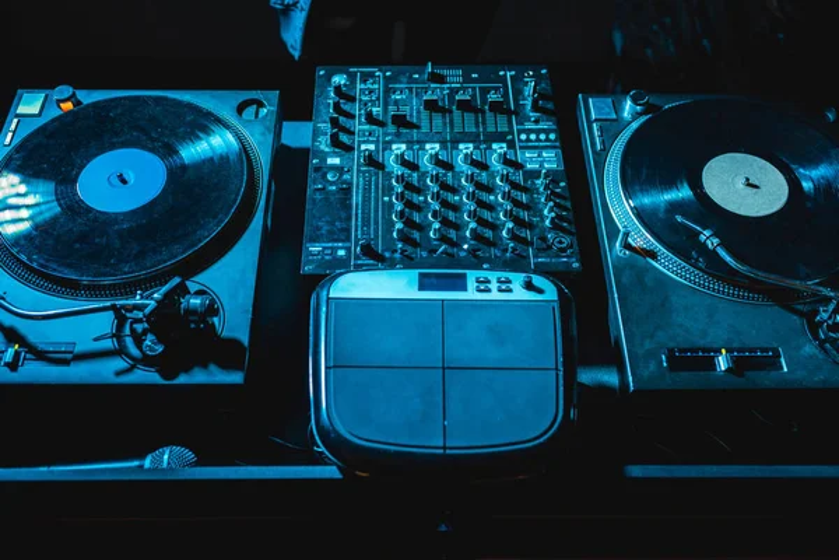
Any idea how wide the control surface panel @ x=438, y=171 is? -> 30.2 centimetres
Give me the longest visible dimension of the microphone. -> 16.7 centimetres
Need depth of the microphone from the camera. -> 92.2 centimetres
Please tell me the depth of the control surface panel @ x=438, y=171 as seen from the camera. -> 103.8 centimetres
